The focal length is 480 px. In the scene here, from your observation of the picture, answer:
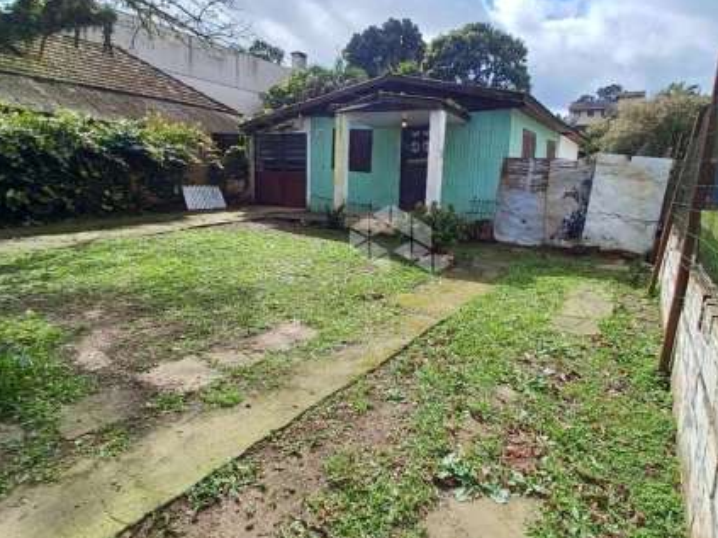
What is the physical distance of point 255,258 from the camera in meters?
7.04

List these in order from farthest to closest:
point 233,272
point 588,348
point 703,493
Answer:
1. point 233,272
2. point 588,348
3. point 703,493

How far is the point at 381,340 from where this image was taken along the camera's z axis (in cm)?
420

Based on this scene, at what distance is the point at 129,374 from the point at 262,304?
1.70m

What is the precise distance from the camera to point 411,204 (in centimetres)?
1123

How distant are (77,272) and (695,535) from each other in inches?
253

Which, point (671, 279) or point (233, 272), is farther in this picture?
point (233, 272)

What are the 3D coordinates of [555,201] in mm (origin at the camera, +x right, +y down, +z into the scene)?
(3657, -1267, 8450)

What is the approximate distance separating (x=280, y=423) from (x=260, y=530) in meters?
0.78

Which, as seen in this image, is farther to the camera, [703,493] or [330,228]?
[330,228]

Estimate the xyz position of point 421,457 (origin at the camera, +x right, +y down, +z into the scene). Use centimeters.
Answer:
(35, 100, 260)

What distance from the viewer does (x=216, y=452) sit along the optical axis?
8.74 feet

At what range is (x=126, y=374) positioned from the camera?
351 centimetres

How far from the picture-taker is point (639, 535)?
2.03 metres

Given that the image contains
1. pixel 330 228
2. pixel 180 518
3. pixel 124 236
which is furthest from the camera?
pixel 330 228

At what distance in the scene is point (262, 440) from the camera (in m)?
2.77

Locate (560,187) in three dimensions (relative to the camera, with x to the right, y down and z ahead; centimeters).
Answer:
(371, -150, 834)

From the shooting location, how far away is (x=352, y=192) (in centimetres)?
1168

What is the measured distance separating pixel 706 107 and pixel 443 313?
2977mm

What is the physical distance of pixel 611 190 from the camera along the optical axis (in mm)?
7900

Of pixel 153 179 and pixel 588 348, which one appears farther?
pixel 153 179

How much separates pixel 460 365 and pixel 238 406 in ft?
5.41

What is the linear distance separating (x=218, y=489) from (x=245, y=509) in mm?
191
